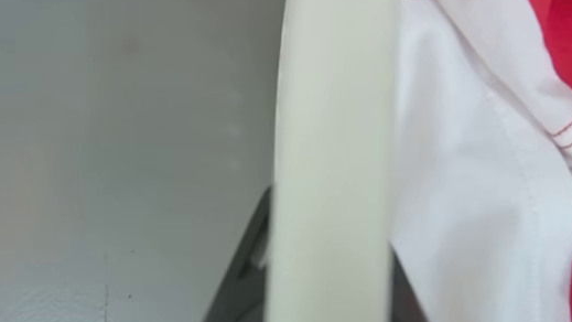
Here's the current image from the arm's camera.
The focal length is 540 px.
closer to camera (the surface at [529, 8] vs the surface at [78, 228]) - the surface at [529, 8]
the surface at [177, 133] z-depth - 207 millimeters
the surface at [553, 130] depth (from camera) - 141 millimeters
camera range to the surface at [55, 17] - 190 millimeters
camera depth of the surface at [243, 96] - 209 millimeters
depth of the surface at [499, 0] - 133 millimeters
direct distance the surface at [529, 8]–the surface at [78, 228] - 169 millimeters
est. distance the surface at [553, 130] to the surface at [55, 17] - 164 millimeters
